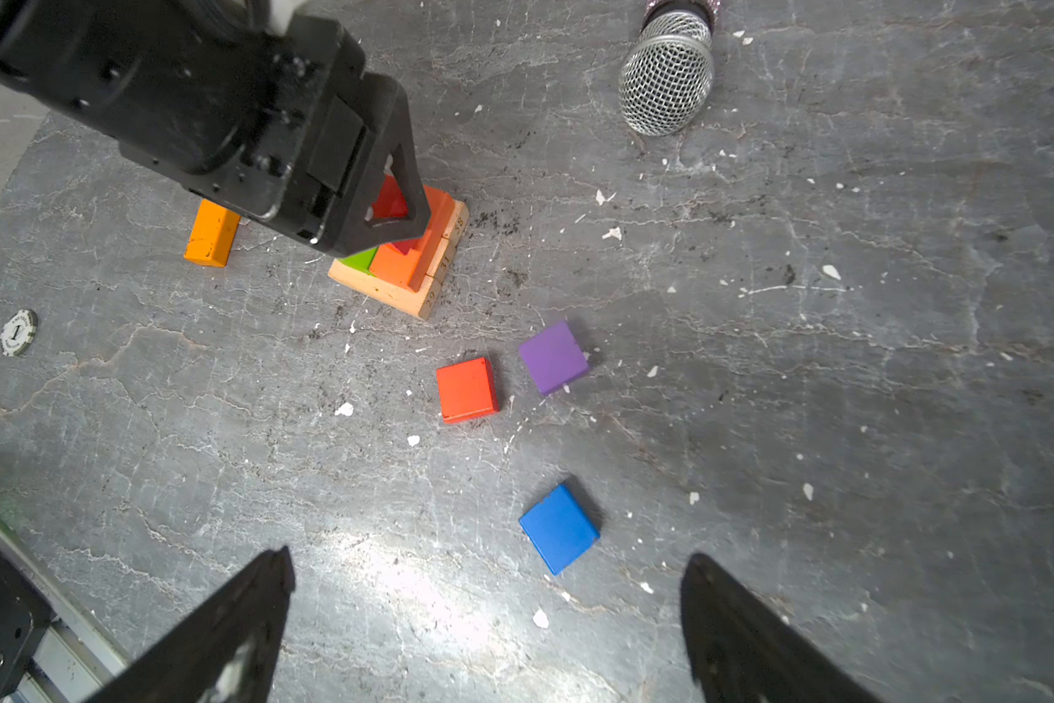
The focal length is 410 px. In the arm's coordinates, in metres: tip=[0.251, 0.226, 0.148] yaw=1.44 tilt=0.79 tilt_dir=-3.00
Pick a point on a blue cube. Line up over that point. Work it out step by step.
Blue cube: pixel (561, 532)
Spot straight below the gripper: (543, 511)
Error right in the picture ≈ 0.008 m
Error up in the picture ≈ -0.010 m
Picture right, in the arm's axes = (cos(yaw), sin(yaw)) = (cos(1.44), sin(1.44)) = (0.130, 0.991)
Picture up, in the arm's axes = (-sin(yaw), cos(yaw)) = (-0.991, 0.130)
Move = error right × picture right + error up × picture up = 0.008 × (0.130, 0.991) + (-0.010) × (-0.991, 0.130) = (0.011, 0.007) m
New position = tip + move = (0.251, 0.226) + (0.011, 0.007) = (0.262, 0.233) m
Distance to move = √(0.011² + 0.007²) = 0.013 m
Lined up before moving (within 0.02 m)? 0.013 < 0.02, so yes
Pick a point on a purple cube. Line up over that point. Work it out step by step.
Purple cube: pixel (553, 356)
Spot straight below the gripper: (543, 511)
Error right in the picture ≈ 0.008 m
Error up in the picture ≈ 0.074 m
Picture right, in the arm's axes = (cos(yaw), sin(yaw)) = (cos(1.44), sin(1.44)) = (0.130, 0.991)
Picture up, in the arm's axes = (-sin(yaw), cos(yaw)) = (-0.991, 0.130)
Move = error right × picture right + error up × picture up = 0.008 × (0.130, 0.991) + 0.074 × (-0.991, 0.130) = (-0.072, 0.018) m
New position = tip + move = (0.251, 0.226) + (-0.072, 0.018) = (0.179, 0.244) m
Distance to move = √((-0.072)² + 0.018²) = 0.074 m
Lined up before moving (within 0.02 m)? 0.074 ≥ 0.02, so no
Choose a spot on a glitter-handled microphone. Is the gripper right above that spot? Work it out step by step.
Glitter-handled microphone: pixel (667, 72)
Spot straight below the gripper: (543, 511)
Error right in the picture ≈ 0.077 m
Error up in the picture ≈ 0.204 m
Picture right, in the arm's axes = (cos(yaw), sin(yaw)) = (cos(1.44), sin(1.44)) = (0.130, 0.991)
Picture up, in the arm's axes = (-sin(yaw), cos(yaw)) = (-0.991, 0.130)
Move = error right × picture right + error up × picture up = 0.077 × (0.130, 0.991) + 0.204 × (-0.991, 0.130) = (-0.192, 0.103) m
New position = tip + move = (0.251, 0.226) + (-0.192, 0.103) = (0.059, 0.329) m
Distance to move = √((-0.192)² + 0.103²) = 0.218 m
Lined up (within 0.02 m)? 0.218 ≥ 0.02, so no
